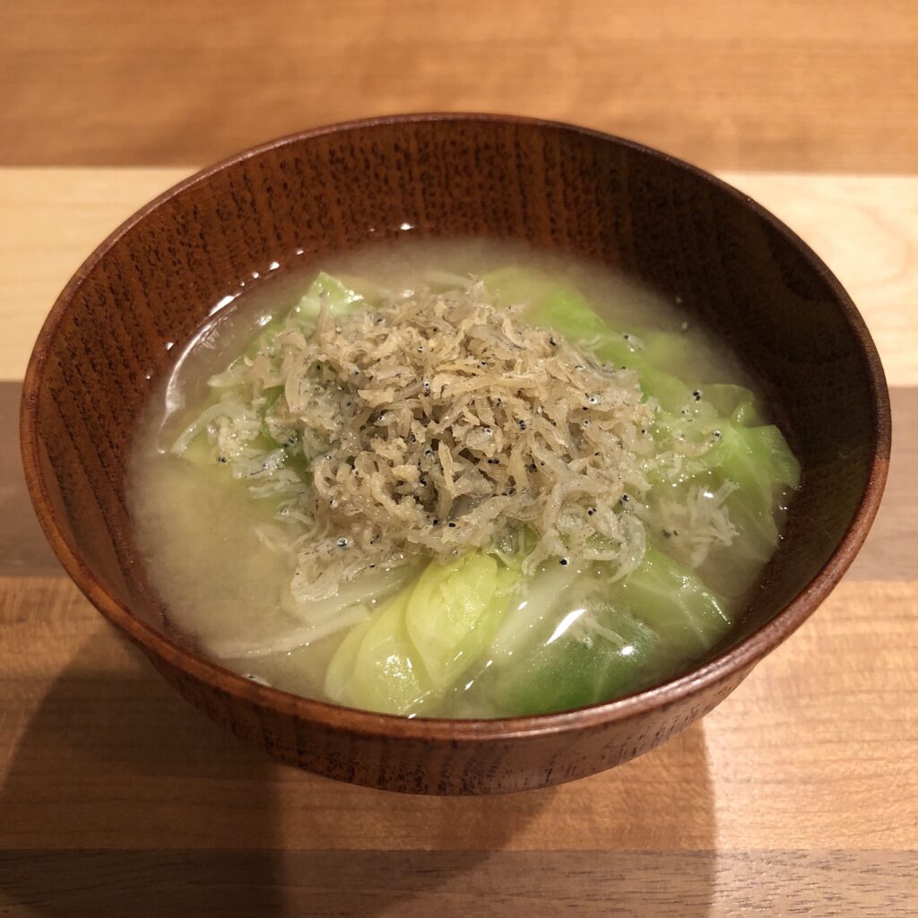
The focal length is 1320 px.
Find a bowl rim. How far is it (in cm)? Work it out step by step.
Location: (463, 729)
Edges: (26, 479), (874, 504)
Size in pixels = √((874 - 26)² + (504 - 479)²) = 848 px
True size ≈ 10.4 cm
Distance = focal length × true size / size in pixels = 1320 × 10.4 / 848 = 16.2 cm
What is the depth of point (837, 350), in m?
0.195
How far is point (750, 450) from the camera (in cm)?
20.1
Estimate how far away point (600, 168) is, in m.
0.221
